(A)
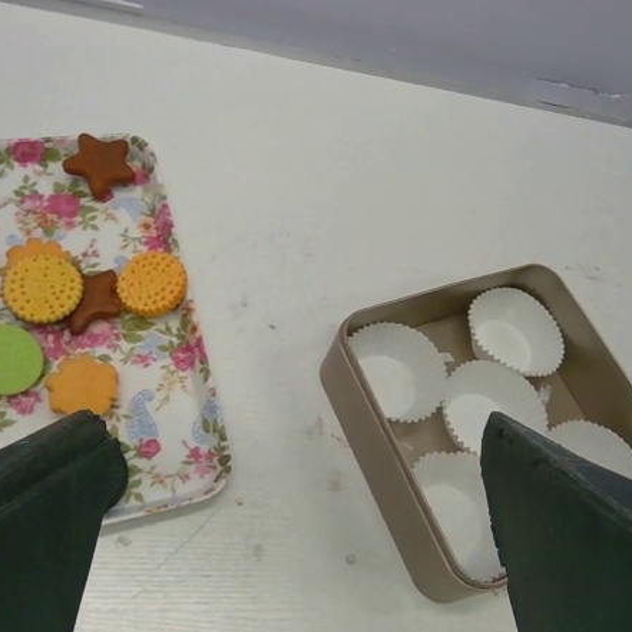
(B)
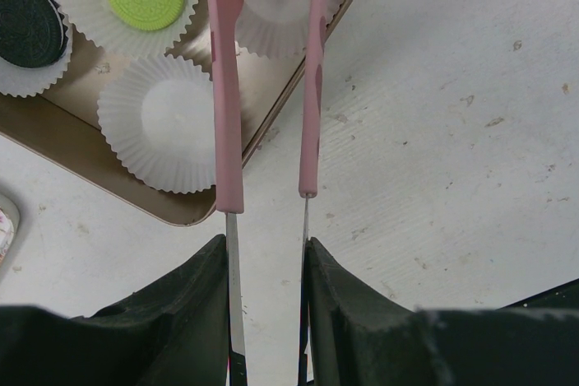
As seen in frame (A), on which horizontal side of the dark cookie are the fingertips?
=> Right.
